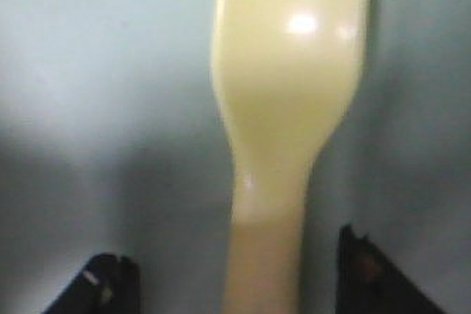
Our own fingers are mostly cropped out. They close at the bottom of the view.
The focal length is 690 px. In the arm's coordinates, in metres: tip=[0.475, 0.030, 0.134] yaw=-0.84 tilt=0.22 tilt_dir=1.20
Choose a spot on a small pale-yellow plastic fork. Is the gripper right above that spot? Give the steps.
Small pale-yellow plastic fork: at (289, 38)
Going straight down, the gripper lands at: (240, 289)
Offset right in the picture ≈ 0.009 m
Offset up in the picture ≈ 0.043 m
Picture right, in the arm's axes = (cos(yaw), sin(yaw)) = (cos(-0.84), sin(-0.84)) = (0.667, -0.745)
Picture up, in the arm's axes = (-sin(yaw), cos(yaw)) = (0.745, 0.667)
Move = offset right × picture right + offset up × picture up = 0.009 × (0.667, -0.745) + 0.043 × (0.745, 0.667) = (0.038, 0.022) m
Goal = tip + move = (0.475, 0.030) + (0.038, 0.022) = (0.513, 0.052) m
Distance to move = √(0.038² + 0.022²) = 0.044 m
Lined up (within 0.02 m)? 0.044 ≥ 0.02, so no
